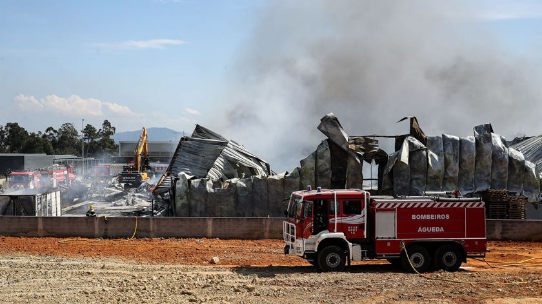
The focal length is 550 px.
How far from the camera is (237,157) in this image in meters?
30.8

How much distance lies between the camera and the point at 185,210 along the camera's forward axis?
26.1 metres

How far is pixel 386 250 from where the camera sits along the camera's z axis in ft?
48.9

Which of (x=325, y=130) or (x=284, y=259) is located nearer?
(x=284, y=259)

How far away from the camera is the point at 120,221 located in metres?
21.7

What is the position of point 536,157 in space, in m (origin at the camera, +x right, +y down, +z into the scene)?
(16.71, 0.37, 34.47)

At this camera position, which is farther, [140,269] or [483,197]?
[483,197]

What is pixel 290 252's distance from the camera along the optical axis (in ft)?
50.2

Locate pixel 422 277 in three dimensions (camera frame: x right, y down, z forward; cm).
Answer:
(393, 325, 1421)

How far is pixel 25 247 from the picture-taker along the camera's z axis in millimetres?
19375

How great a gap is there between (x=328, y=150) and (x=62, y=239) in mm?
12547

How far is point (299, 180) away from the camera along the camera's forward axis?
85.5 feet

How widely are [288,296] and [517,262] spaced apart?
28.9ft

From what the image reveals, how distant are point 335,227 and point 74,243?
428 inches

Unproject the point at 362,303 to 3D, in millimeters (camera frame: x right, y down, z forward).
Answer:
(1978, 3270, 11859)

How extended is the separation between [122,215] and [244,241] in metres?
12.0

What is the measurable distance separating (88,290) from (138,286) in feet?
3.66

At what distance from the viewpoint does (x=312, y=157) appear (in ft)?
86.6

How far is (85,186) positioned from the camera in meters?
44.1

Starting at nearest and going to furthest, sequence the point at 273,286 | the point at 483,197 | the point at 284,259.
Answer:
the point at 273,286 < the point at 284,259 < the point at 483,197

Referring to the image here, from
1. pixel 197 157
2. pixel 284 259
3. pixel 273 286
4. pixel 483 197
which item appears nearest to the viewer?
pixel 273 286

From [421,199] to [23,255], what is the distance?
500 inches

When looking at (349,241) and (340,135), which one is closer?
(349,241)
